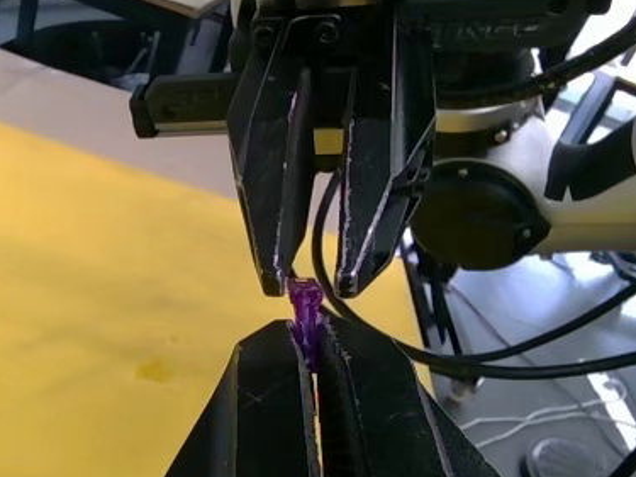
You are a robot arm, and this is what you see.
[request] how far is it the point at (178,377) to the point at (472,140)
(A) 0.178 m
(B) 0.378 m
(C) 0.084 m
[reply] A
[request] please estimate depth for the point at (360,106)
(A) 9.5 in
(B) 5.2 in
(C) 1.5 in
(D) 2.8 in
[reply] B
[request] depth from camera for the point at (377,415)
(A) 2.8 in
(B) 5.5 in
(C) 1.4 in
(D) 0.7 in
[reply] A
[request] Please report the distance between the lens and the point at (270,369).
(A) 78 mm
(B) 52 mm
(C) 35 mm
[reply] A
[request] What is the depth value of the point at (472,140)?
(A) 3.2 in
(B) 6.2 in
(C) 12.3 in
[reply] C
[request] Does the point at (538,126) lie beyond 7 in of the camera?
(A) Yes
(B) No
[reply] A
